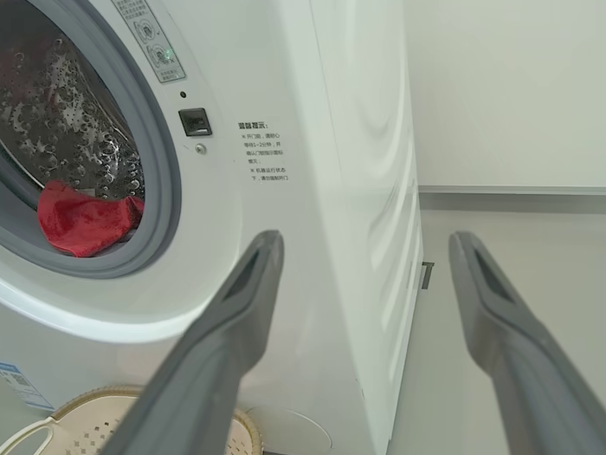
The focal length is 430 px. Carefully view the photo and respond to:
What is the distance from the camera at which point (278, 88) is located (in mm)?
273

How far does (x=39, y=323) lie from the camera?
1.734 feet

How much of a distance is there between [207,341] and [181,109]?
27.9 centimetres

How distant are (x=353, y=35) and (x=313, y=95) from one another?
0.405 feet

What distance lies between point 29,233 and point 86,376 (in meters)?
0.201

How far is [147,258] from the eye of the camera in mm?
429

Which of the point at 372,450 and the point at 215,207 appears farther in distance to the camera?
the point at 372,450

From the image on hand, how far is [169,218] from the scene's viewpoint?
0.389m

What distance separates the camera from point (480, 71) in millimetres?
786

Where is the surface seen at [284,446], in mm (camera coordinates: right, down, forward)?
(-26, 274, 528)

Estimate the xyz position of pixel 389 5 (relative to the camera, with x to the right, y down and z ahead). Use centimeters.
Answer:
(10.5, -27.8, 52.4)

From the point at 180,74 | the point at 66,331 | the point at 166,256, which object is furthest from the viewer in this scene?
the point at 66,331

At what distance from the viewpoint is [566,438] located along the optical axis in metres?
0.057

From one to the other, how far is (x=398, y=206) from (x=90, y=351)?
434 millimetres

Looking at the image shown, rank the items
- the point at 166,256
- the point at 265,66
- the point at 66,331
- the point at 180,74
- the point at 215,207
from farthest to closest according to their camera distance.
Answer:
the point at 66,331
the point at 166,256
the point at 215,207
the point at 180,74
the point at 265,66

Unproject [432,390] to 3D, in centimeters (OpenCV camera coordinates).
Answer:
(18.8, 24.0, 60.7)

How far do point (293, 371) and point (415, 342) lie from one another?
0.324 m

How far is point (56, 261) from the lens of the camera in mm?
484

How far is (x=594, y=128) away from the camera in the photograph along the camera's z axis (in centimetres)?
76.2

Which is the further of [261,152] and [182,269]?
[182,269]

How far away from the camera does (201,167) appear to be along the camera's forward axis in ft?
1.145

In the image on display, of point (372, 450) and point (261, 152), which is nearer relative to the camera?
point (261, 152)

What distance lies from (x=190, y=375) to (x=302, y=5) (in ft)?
0.874
